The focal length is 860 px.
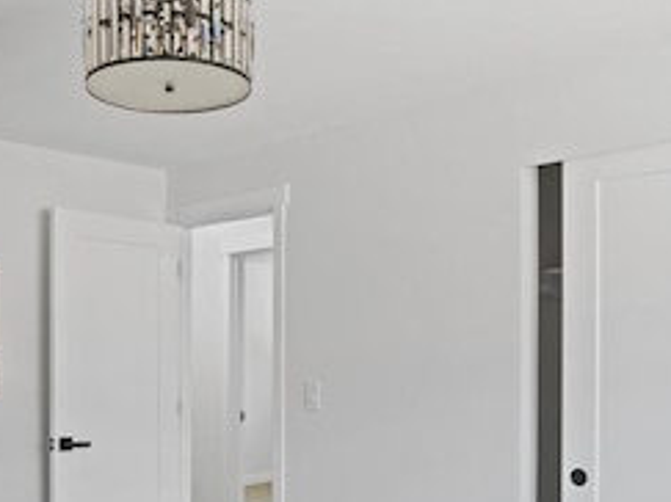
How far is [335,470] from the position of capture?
3740 mm

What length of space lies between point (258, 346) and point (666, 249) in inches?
200

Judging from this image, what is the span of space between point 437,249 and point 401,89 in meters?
0.64

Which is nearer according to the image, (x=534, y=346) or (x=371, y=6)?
(x=371, y=6)

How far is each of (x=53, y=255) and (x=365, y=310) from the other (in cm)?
155

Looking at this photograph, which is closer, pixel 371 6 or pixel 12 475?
pixel 371 6

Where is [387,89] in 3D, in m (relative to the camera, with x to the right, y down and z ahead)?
(0.19, -0.61, 3.51)

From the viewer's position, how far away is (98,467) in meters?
4.14

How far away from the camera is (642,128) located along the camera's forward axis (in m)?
3.07

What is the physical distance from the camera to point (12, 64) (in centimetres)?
314

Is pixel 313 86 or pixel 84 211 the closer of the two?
pixel 313 86

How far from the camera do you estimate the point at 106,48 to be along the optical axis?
214 centimetres

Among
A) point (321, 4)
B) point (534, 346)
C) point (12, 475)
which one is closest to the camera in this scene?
point (321, 4)

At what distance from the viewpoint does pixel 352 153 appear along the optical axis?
3.88 metres

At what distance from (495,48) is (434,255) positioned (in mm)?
836

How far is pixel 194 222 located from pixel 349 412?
58.4 inches

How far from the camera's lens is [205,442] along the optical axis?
20.5 ft

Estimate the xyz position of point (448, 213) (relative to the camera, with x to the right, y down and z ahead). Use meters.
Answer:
(0.44, -0.13, 3.52)

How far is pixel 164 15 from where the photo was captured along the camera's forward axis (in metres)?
2.09

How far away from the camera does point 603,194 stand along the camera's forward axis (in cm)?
314

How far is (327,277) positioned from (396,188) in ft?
1.67

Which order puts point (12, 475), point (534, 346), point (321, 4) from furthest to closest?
point (12, 475) > point (534, 346) > point (321, 4)

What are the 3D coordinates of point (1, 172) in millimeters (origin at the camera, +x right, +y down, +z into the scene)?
(-1607, -368, 4093)
